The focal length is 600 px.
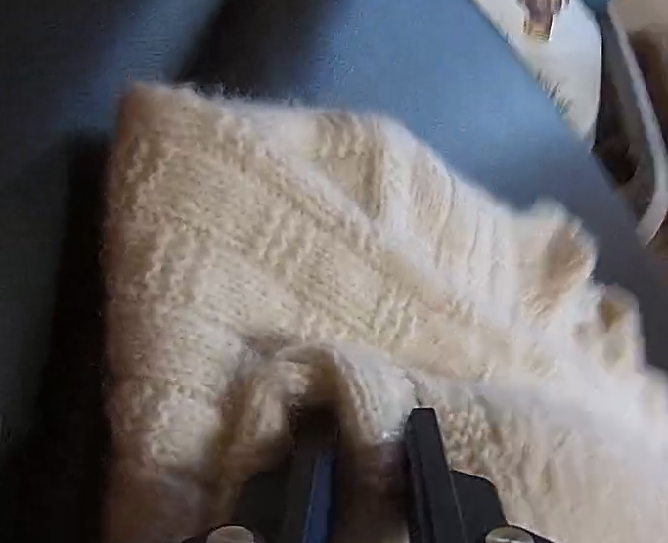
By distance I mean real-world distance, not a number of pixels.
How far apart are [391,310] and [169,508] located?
7.9cm

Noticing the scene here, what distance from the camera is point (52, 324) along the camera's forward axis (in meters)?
0.112

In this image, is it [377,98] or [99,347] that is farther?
[377,98]

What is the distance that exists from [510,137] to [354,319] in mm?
213

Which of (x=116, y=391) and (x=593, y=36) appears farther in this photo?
(x=593, y=36)

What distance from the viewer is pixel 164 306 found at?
115mm

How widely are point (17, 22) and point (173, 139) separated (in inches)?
2.09

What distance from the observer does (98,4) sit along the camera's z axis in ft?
0.468

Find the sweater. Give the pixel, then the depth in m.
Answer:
[281, 245], 0.137 m

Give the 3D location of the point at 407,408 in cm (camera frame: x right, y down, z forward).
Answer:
(1.5, 2.8, 12.1)

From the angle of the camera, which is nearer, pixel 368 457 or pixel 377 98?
pixel 368 457

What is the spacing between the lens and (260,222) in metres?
0.134

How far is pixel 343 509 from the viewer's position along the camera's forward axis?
0.109 metres

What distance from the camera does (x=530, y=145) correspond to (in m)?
0.342

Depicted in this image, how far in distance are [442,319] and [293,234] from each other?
0.185ft

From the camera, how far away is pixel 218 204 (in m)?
0.127

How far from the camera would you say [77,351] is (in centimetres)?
11.5

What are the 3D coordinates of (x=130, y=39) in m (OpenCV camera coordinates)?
(-0.056, -0.063, 0.149)
